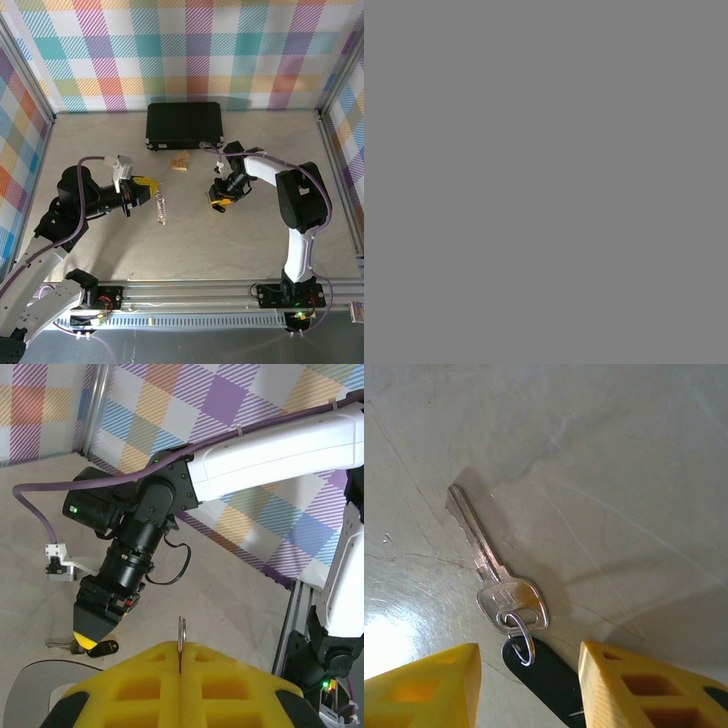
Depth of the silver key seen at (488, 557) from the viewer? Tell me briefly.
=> Maybe 9.4 centimetres.
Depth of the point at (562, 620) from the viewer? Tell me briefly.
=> Maybe 9.4 centimetres.
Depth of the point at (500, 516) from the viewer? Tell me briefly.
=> Maybe 8.6 centimetres.
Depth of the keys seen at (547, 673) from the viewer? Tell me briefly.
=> Maybe 10.5 centimetres.
